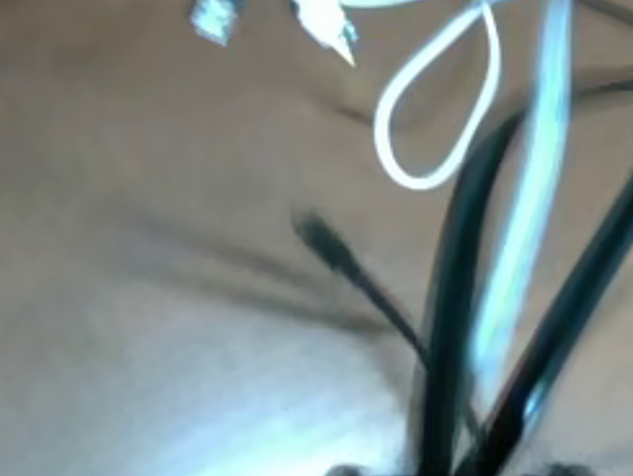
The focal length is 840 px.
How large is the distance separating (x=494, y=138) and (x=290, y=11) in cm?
9.7

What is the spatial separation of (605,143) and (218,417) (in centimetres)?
19.7

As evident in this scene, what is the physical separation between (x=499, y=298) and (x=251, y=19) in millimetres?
148

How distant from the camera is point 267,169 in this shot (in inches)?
12.83

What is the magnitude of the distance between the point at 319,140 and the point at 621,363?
162 mm

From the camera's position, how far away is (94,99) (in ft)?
1.034

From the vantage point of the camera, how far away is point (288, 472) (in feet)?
1.059

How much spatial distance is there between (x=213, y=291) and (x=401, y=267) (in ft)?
0.239

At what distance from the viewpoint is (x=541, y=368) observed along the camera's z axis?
1.129ft

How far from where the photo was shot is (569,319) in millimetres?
348

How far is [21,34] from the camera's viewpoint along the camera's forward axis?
1.021 ft

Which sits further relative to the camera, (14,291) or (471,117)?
(471,117)

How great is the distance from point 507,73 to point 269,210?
116mm

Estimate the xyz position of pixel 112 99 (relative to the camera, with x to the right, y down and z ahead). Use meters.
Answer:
(-0.071, -0.050, 0.316)

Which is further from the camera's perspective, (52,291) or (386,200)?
(386,200)

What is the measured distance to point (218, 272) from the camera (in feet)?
1.052

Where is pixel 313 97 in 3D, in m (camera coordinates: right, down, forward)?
(0.000, -0.055, 0.330)

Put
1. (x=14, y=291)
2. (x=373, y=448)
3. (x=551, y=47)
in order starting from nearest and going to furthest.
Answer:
(x=14, y=291)
(x=373, y=448)
(x=551, y=47)

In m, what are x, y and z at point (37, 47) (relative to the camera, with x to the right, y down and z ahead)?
(-0.095, -0.067, 0.312)

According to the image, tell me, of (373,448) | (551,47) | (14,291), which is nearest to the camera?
(14,291)

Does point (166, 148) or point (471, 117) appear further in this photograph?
point (471, 117)

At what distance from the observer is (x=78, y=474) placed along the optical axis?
30.9 centimetres

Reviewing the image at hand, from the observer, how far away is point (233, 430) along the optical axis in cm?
32.0
